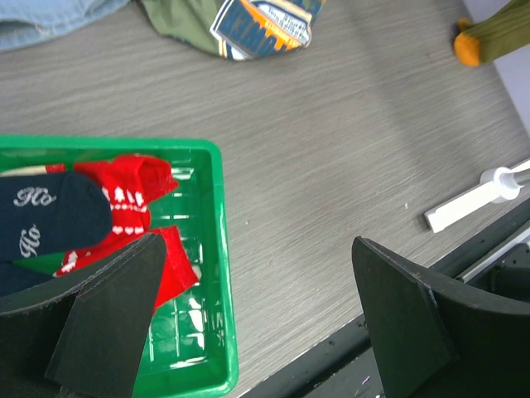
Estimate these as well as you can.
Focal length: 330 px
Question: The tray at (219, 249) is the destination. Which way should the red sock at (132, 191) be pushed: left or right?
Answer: right

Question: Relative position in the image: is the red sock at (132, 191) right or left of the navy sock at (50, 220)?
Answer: right

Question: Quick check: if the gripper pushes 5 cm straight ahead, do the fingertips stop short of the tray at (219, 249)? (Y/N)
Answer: Y.

